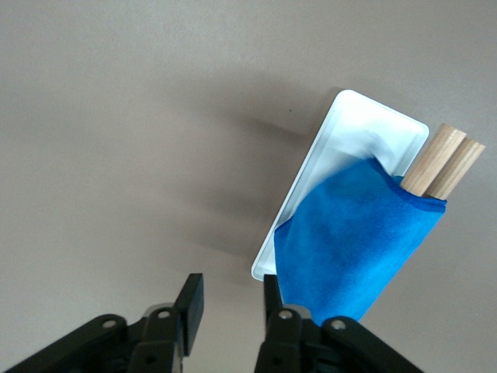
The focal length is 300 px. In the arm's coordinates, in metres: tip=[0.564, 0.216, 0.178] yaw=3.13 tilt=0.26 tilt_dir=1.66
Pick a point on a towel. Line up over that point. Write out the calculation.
Towel: pixel (356, 228)
Going straight down, the gripper lands at: (236, 189)
Offset right in the image ~ 0.093 m
Offset up in the image ~ 0.006 m (measured parallel to the ground, though from here the point appears below the landing spot)
Image right, in the arm's axes = (cos(yaw), sin(yaw)) = (cos(3.13), sin(3.13)) = (-1.000, 0.012)
Image up, in the arm's axes = (-sin(yaw), cos(yaw)) = (-0.012, -1.000)
Move = offset right * image right + offset up * image up = 0.093 * (-1.000, 0.012) + 0.006 * (-0.012, -1.000) = (-0.093, -0.005) m
New position = tip + move = (0.564, 0.216) + (-0.093, -0.005) = (0.471, 0.211) m
Distance to move = sqrt((-0.093)**2 + (-0.005)**2) = 0.093 m
Already lined up (within 0.02 m)? 0.093 >= 0.02, so no
